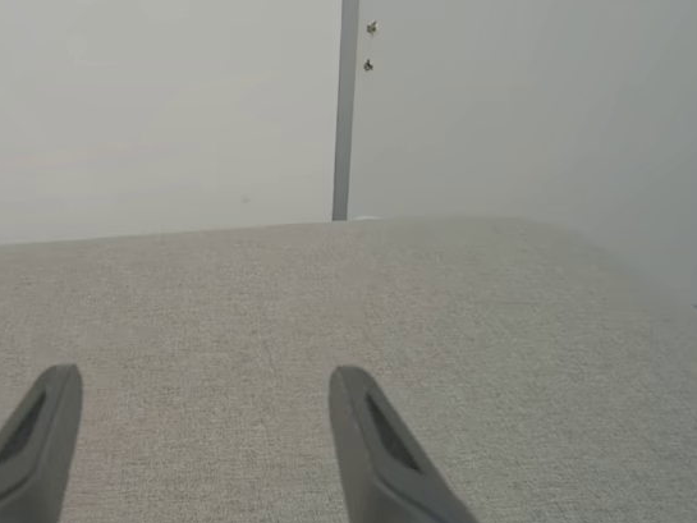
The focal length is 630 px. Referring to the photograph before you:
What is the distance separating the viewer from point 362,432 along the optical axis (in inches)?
3.64

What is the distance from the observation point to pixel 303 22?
0.638 metres

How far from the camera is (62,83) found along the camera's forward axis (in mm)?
589

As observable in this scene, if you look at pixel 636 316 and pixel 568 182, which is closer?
pixel 636 316

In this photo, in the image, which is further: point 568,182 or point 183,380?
point 568,182

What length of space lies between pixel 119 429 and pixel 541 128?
2.318 ft

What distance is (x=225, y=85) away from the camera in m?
0.641

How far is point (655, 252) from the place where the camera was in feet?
3.241

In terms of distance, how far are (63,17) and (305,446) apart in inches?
19.43

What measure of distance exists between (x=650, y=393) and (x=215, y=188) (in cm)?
46.7

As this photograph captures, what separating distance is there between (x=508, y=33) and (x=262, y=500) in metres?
0.669

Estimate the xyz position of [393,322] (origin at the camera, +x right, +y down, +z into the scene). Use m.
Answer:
(0.024, 0.036, 0.377)

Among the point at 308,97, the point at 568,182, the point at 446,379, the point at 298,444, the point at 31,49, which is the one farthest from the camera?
the point at 568,182

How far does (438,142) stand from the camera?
2.680 feet

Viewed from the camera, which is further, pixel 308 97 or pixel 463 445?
pixel 308 97

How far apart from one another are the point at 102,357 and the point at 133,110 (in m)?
0.383

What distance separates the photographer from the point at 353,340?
35.4 centimetres

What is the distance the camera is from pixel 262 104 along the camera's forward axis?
661 millimetres

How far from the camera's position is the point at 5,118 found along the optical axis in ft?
1.920

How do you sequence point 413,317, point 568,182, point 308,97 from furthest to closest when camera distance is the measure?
point 568,182 → point 308,97 → point 413,317

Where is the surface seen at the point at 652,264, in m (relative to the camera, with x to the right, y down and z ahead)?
(0.412, 0.005, 0.992)

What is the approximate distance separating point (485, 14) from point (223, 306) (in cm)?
53.9

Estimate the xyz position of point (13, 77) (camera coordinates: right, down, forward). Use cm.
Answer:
(-32.5, -18.3, 57.2)
